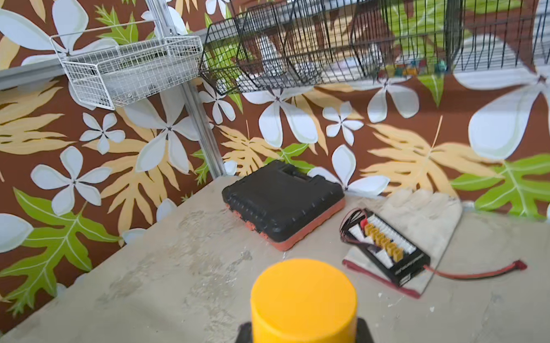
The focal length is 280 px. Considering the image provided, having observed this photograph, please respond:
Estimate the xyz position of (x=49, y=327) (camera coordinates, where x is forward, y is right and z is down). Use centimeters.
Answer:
(55.7, -42.7, 27.9)

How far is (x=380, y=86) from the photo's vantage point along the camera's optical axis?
1.776 ft

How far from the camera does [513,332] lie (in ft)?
1.031

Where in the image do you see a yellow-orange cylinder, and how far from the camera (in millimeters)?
[304, 318], 68 millimeters

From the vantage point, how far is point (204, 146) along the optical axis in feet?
3.119

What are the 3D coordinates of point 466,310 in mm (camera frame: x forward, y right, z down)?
(353, 258, 175)

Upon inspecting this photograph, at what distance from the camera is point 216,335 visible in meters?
0.434

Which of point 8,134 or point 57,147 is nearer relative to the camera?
point 8,134

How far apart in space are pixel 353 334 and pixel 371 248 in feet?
1.352

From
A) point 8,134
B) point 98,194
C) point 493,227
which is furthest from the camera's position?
point 98,194

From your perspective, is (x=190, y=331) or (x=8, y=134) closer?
(x=190, y=331)

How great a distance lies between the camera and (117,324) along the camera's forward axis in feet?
1.680

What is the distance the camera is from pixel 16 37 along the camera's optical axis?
588mm

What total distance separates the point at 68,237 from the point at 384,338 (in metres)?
0.711

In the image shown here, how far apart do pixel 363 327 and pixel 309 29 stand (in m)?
0.555

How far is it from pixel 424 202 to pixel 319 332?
551mm

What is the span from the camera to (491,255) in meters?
0.410

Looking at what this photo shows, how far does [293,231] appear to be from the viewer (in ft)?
1.765
